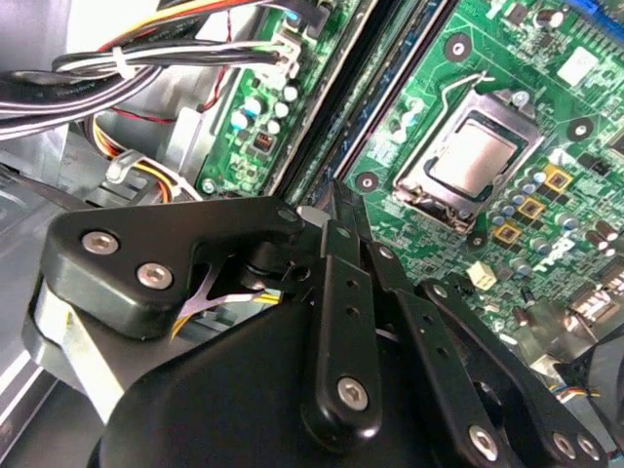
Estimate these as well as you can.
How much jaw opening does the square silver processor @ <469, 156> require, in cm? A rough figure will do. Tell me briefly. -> Maybe 7 cm.
